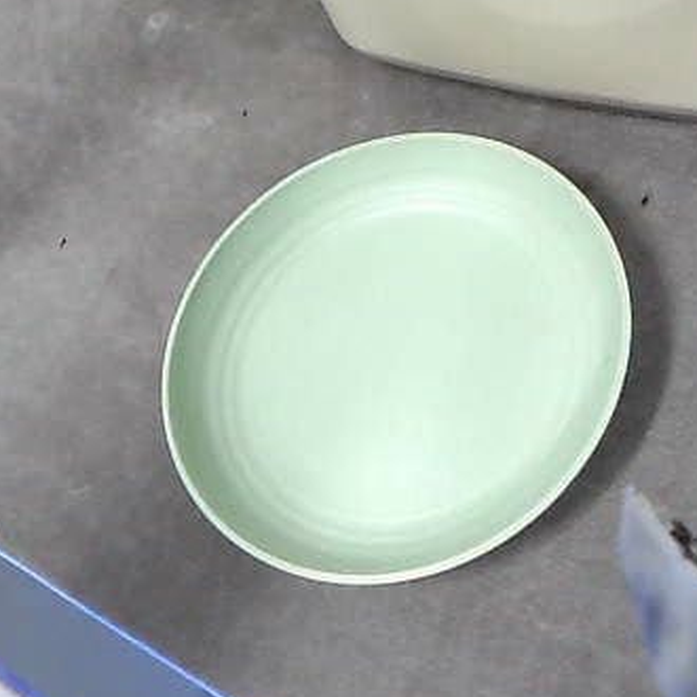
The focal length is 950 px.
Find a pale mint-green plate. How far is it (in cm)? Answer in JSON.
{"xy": [248, 377], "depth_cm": 42.7}
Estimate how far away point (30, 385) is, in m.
0.485
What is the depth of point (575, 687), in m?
0.328
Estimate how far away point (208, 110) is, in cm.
51.8
